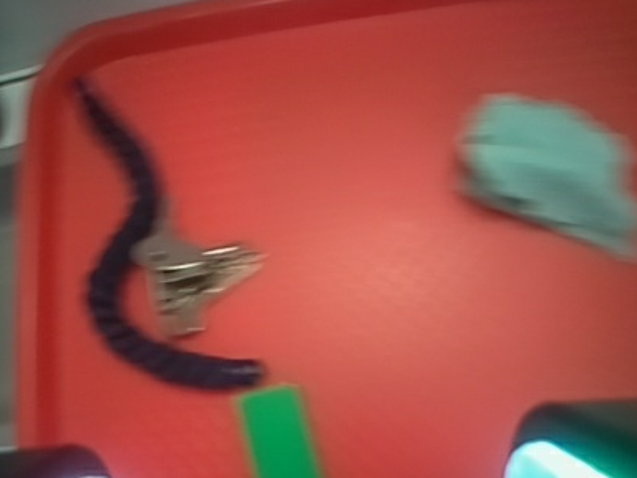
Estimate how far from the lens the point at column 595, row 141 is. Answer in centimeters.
Close to 28.7 centimeters.

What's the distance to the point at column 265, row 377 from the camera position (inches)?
Its depth is about 10.4 inches.

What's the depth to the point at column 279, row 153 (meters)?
It's about 0.303 meters away.

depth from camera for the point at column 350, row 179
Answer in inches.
About 11.6 inches from the camera.

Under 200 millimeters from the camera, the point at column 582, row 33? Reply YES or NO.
NO

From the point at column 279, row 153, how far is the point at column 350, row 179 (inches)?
About 1.7 inches.

